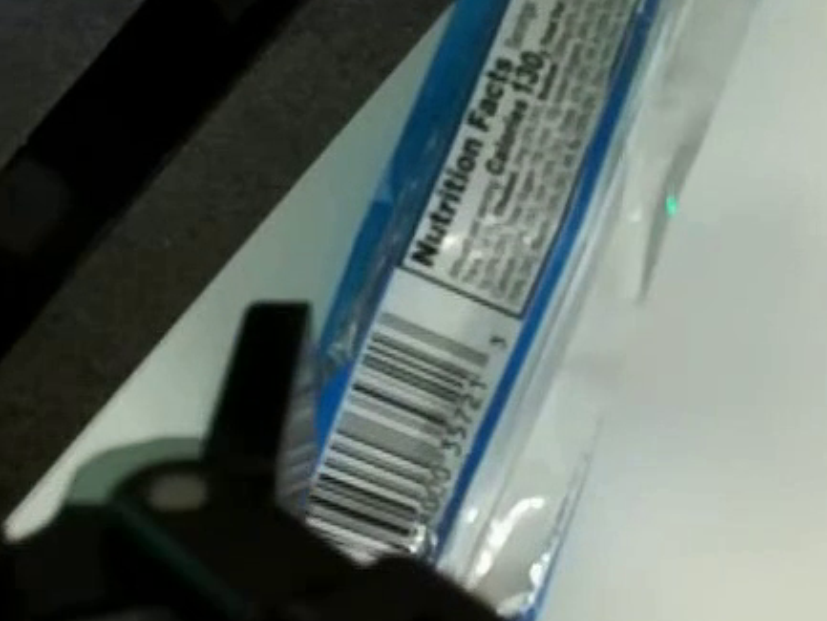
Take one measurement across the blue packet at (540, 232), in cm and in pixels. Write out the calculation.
Real span ≈ 4.2 cm
Opposite edges: (386, 172), (649, 275)
Span in the image = sqrt((649 - 386)^2 + (275 - 172)^2) = 282 px
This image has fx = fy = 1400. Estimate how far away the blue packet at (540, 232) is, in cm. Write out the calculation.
Depth = focal length * real span / span in the image = 1400 * 4.2 / 282 = 20.9 cm
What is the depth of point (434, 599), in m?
0.094
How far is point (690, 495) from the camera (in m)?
0.227
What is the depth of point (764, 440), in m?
0.228
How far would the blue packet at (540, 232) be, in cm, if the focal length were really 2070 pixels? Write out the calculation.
Depth = focal length * real span / span in the image = 2070 * 4.2 / 282 = 30.8 cm
